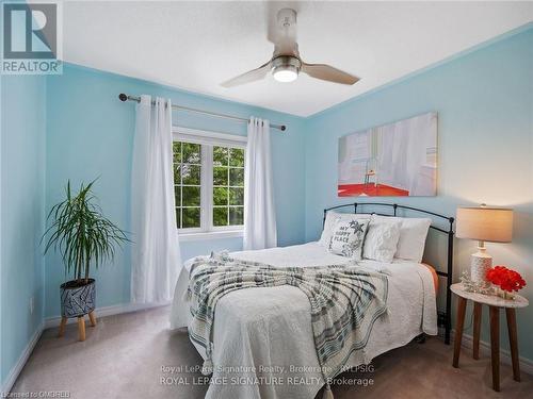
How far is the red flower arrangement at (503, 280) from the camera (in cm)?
173.2
